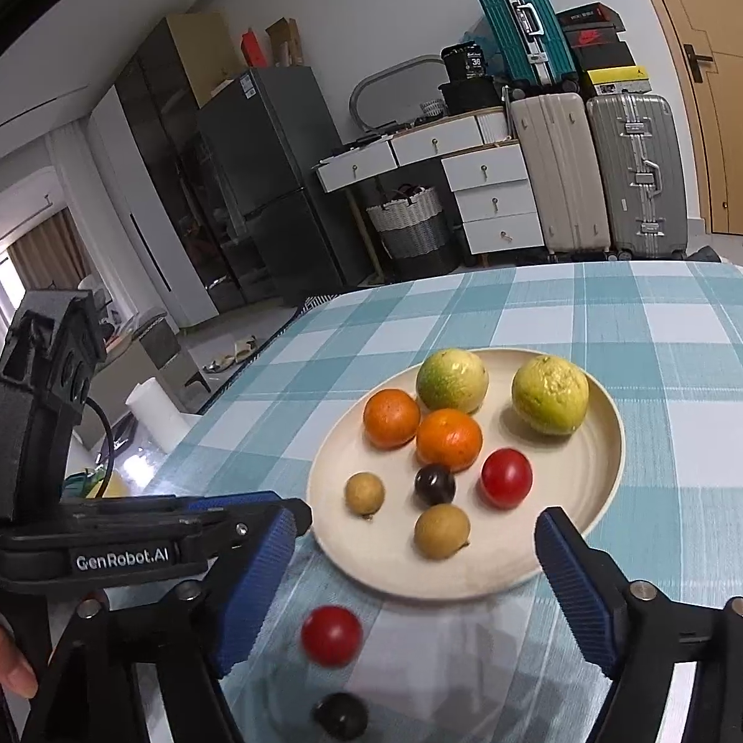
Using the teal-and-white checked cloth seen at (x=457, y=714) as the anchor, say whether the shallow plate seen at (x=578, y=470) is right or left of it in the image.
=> Right.
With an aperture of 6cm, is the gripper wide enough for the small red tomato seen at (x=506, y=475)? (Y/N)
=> Y.
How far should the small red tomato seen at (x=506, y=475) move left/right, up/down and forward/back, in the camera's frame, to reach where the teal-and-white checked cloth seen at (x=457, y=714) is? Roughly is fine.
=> Left 3cm; down 11cm; back 7cm.
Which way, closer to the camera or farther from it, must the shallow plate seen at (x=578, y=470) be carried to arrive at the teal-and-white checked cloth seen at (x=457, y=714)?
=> Closer.
